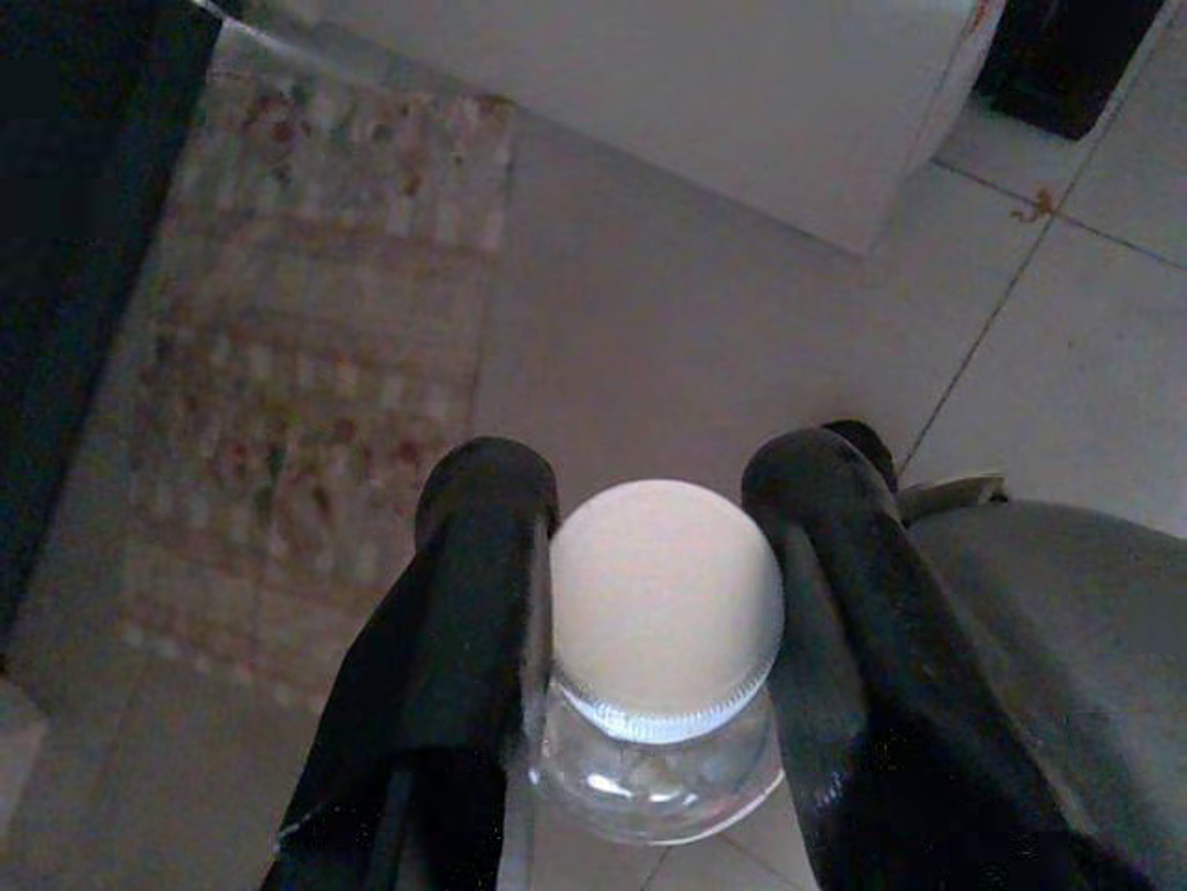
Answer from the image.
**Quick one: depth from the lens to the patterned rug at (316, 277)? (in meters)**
0.727 m

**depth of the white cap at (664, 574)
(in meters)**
0.083 m

